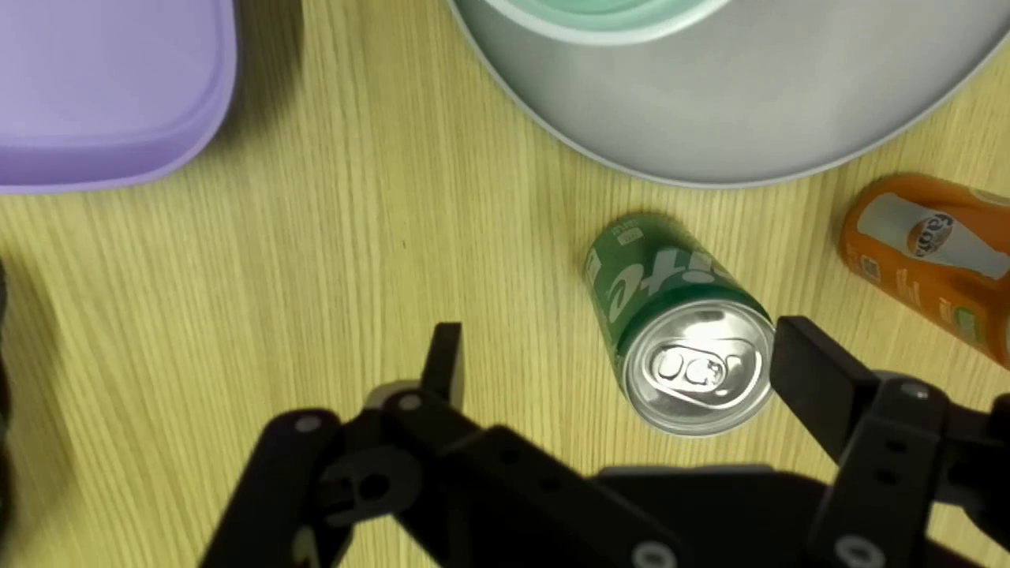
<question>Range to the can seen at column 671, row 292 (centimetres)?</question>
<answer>Its depth is about 19.8 centimetres.</answer>
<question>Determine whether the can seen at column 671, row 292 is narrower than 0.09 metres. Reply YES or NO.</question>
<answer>YES.</answer>
